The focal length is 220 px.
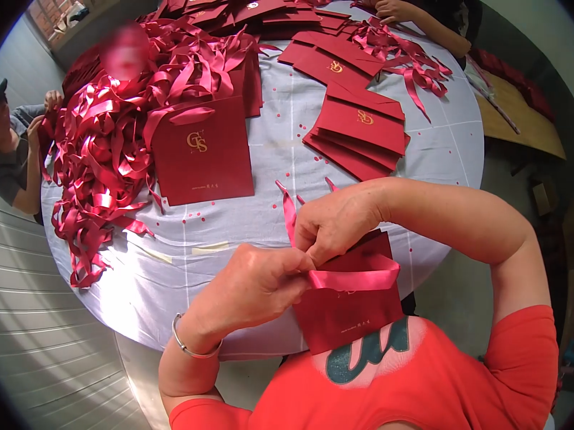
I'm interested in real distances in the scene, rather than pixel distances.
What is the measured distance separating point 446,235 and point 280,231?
0.673 feet

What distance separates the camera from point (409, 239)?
291 millimetres

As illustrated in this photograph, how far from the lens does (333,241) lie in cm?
19.1

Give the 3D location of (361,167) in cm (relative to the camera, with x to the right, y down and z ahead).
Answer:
(10.9, -7.0, 30.8)

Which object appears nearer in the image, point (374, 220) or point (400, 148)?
point (374, 220)

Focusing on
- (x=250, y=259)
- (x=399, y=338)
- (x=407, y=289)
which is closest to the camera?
(x=250, y=259)

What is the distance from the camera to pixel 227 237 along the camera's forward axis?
0.298 m

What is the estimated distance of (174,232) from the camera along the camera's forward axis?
29.6cm

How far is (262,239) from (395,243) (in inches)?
7.50

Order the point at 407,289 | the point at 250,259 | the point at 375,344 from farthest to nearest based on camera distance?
the point at 407,289 → the point at 375,344 → the point at 250,259

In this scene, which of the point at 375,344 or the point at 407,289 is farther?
the point at 407,289

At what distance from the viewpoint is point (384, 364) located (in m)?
0.180

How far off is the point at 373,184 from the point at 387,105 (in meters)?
0.227

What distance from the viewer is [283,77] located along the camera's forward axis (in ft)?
1.165

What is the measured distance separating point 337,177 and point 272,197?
3.80 inches

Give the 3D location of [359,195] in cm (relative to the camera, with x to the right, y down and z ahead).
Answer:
(6.4, -1.8, 18.9)

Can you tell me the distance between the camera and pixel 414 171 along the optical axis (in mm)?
308

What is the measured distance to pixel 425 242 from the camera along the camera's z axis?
290 millimetres

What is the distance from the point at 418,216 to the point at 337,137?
17.4 cm

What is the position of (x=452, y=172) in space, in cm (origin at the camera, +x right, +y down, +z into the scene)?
(29.7, -7.9, 31.1)

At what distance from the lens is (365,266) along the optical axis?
233 mm

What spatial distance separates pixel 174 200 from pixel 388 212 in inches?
11.46

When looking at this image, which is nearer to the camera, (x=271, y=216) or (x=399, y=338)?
(x=399, y=338)
